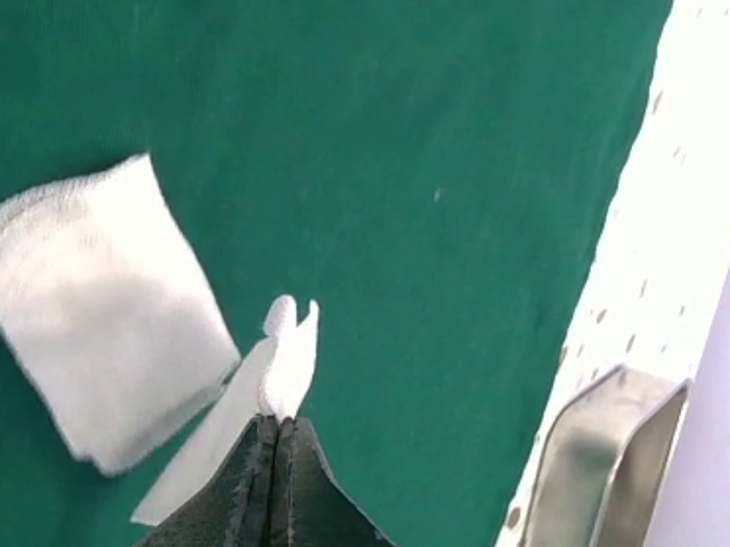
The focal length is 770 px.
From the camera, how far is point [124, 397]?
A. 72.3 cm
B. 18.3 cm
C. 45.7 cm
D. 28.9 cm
B
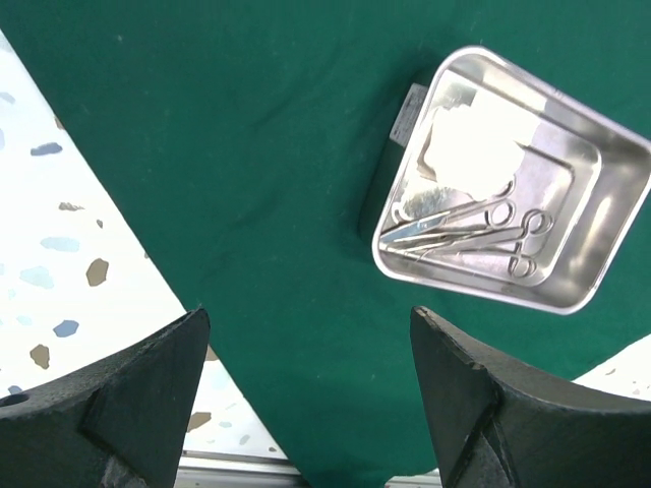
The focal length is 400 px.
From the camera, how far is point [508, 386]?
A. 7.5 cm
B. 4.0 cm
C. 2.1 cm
A
